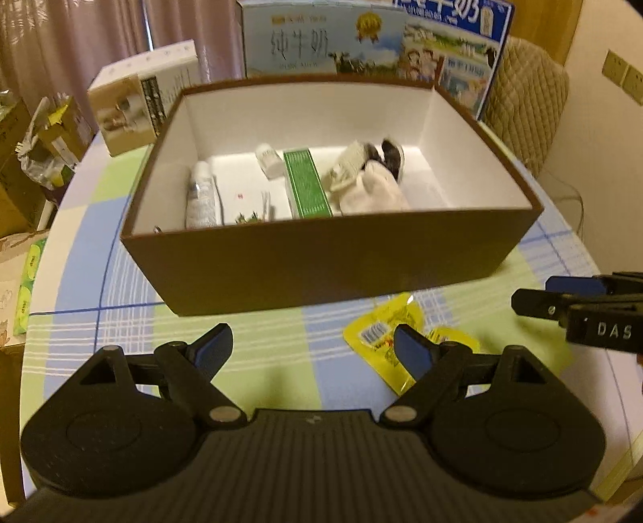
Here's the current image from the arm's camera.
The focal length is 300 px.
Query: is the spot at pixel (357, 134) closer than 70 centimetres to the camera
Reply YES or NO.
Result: YES
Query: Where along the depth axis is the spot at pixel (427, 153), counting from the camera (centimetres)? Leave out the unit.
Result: 41.5
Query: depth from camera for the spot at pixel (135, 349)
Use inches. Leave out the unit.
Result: 9.6
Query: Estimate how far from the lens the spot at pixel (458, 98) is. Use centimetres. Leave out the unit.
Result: 50.7
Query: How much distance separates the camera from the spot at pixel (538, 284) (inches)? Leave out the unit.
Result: 11.8
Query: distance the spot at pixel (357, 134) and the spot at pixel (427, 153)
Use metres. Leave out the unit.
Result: 0.111
